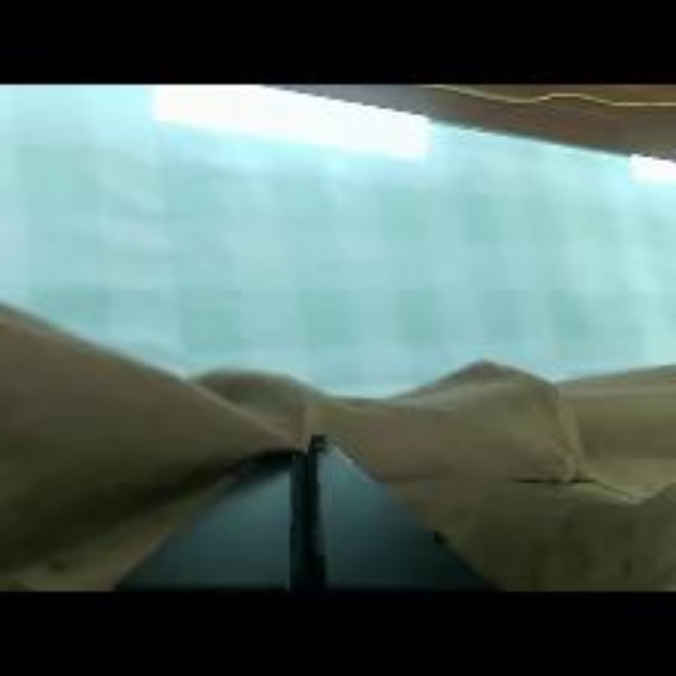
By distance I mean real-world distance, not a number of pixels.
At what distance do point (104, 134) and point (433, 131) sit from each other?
0.26 metres

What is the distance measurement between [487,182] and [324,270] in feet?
0.62

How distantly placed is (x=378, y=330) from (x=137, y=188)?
177 millimetres

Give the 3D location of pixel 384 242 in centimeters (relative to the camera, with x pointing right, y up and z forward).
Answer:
(4.9, 7.5, 50.6)

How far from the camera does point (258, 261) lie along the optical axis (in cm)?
44.7

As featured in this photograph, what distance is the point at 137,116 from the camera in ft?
1.41

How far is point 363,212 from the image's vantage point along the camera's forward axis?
503 mm

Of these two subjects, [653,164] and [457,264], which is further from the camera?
[653,164]

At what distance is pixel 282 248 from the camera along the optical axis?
0.46 m

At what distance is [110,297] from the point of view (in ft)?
1.28

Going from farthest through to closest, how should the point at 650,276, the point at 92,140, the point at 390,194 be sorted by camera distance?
the point at 650,276 → the point at 390,194 → the point at 92,140

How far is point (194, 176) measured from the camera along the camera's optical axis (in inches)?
17.35

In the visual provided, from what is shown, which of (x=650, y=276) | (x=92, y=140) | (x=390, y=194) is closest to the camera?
(x=92, y=140)

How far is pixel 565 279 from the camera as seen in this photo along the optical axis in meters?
0.60

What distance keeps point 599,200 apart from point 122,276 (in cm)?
45.2

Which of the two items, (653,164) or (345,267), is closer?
(345,267)

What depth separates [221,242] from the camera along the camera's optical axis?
438mm

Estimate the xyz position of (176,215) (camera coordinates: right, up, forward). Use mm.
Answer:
(-81, 79, 427)

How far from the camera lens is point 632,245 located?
0.66 m

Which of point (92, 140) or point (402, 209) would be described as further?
point (402, 209)

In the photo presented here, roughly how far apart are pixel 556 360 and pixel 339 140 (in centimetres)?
23.8

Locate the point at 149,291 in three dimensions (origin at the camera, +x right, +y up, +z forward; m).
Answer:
(-0.092, 0.033, 0.404)

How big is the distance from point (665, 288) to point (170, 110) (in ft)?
1.57
